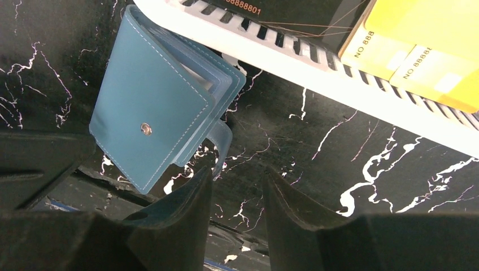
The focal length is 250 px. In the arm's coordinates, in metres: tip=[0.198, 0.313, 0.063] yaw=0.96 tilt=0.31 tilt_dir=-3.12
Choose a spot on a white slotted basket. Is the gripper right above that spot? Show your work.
White slotted basket: at (312, 67)
Going straight down, the gripper lands at: (247, 128)
Gap right in the picture ≈ 0.034 m
Gap up in the picture ≈ 0.064 m
Picture right, in the arm's axes = (cos(yaw), sin(yaw)) = (cos(0.96), sin(0.96)) = (0.574, 0.819)
Picture up, in the arm's axes = (-sin(yaw), cos(yaw)) = (-0.819, 0.574)
Move = gap right · picture right + gap up · picture up = 0.034 · (0.574, 0.819) + 0.064 · (-0.819, 0.574) = (-0.033, 0.065) m
New position = tip + move = (0.198, 0.313) + (-0.033, 0.065) = (0.165, 0.378) m
Distance to move = √((-0.033)² + 0.065²) = 0.073 m
Lined up (within 0.02 m)? 0.073 ≥ 0.02, so no
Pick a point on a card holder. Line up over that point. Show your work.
Card holder: at (171, 86)
Going straight down, the gripper lands at: (247, 128)
Gap right in the picture ≈ -0.037 m
Gap up in the picture ≈ 0.048 m
Picture right, in the arm's axes = (cos(yaw), sin(yaw)) = (cos(0.96), sin(0.96)) = (0.574, 0.819)
Picture up, in the arm's axes = (-sin(yaw), cos(yaw)) = (-0.819, 0.574)
Move = gap right · picture right + gap up · picture up = -0.037 · (0.574, 0.819) + 0.048 · (-0.819, 0.574) = (-0.061, -0.003) m
New position = tip + move = (0.198, 0.313) + (-0.061, -0.003) = (0.137, 0.310) m
Distance to move = √((-0.061)² + (-0.003)²) = 0.061 m
Already lined up (within 0.02 m)? 0.061 ≥ 0.02, so no
